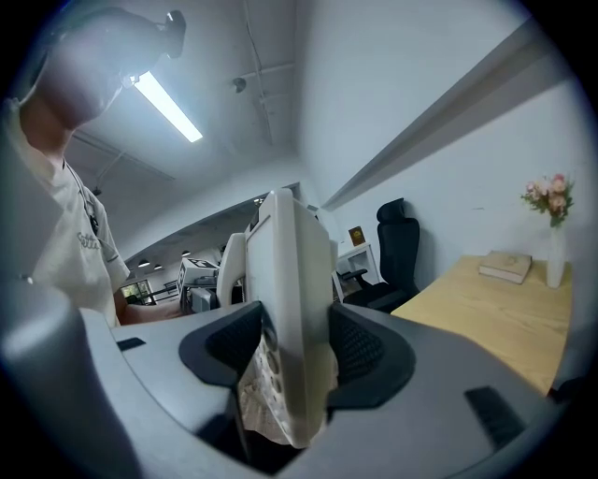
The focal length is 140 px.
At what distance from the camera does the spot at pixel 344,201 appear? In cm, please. 201.3 centimetres or so.
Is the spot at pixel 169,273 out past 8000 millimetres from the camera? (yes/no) No
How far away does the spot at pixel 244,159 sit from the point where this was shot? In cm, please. Its depth is about 287.4 centimetres.
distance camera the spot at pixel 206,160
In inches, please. The camera is 105.0 inches from the spot at pixel 206,160.
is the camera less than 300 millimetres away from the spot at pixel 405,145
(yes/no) No
